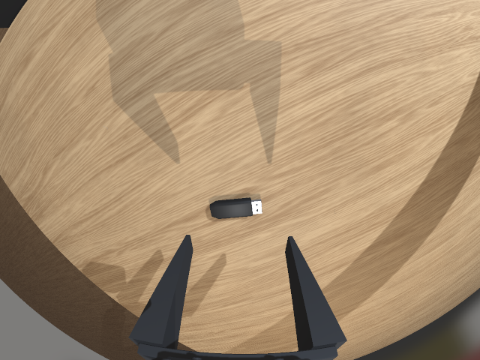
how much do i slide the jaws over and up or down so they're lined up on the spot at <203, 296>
left: 2.0 inches, down: 6.7 inches
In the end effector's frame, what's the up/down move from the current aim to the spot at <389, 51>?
up: 5.4 inches
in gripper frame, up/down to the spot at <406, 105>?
up: 3.6 inches
